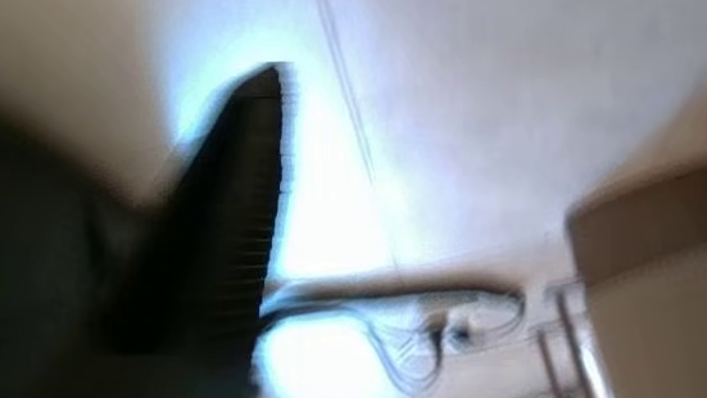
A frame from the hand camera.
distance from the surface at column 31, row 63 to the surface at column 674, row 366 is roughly 72.4 centimetres
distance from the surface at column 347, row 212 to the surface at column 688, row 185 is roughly 39.1 centimetres
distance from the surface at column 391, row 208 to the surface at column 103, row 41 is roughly 37.4 centimetres
